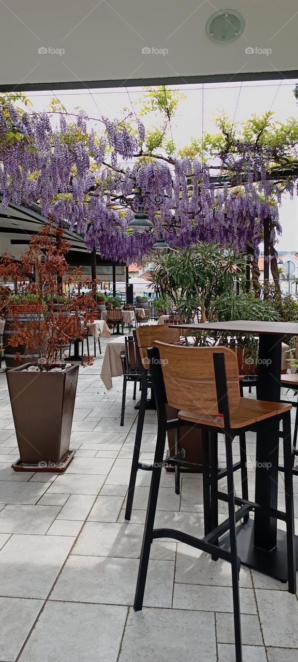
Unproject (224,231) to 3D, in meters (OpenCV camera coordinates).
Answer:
(1.50, -1.98, 9.00)

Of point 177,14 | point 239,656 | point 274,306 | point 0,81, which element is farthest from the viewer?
point 274,306

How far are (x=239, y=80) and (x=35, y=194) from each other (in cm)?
469

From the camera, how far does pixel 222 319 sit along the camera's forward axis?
10.5 feet

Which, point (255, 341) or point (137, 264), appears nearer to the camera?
point (255, 341)

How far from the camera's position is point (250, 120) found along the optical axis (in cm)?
557

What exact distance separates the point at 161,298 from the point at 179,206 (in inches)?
181

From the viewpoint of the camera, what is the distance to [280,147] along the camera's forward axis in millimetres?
5934

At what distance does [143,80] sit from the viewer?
2955mm

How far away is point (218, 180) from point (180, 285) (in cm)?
470

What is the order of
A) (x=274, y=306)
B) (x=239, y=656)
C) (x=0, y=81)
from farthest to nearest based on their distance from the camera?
(x=274, y=306) → (x=0, y=81) → (x=239, y=656)

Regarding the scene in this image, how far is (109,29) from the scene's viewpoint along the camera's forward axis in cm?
235

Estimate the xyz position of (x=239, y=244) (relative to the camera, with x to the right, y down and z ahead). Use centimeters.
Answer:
(180, -173, 898)

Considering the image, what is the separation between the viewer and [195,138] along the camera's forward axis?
6.18 m

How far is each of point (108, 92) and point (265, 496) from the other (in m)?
4.05

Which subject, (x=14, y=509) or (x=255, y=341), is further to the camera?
(x=255, y=341)

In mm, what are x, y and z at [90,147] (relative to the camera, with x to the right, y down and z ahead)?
(-781, -2439, 5996)

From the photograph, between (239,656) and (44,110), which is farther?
(44,110)

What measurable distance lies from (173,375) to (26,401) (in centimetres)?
154

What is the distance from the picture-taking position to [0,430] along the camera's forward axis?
147 inches

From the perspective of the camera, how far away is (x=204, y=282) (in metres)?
3.10

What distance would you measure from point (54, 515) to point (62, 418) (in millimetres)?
656

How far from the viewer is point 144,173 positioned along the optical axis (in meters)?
6.93
